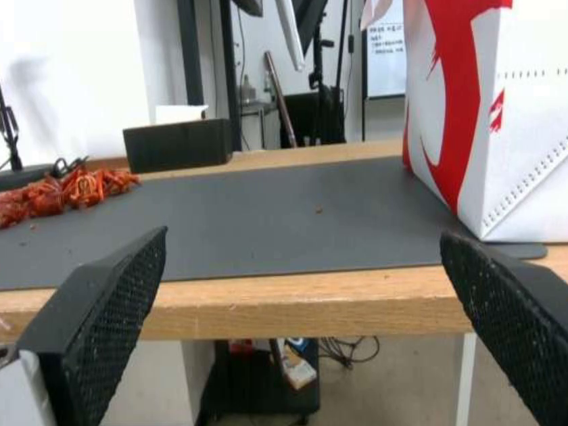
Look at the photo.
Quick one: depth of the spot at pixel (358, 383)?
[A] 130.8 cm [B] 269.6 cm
A
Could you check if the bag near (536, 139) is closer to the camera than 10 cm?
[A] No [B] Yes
A
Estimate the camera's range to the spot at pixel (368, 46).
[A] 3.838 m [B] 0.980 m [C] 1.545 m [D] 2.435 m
D
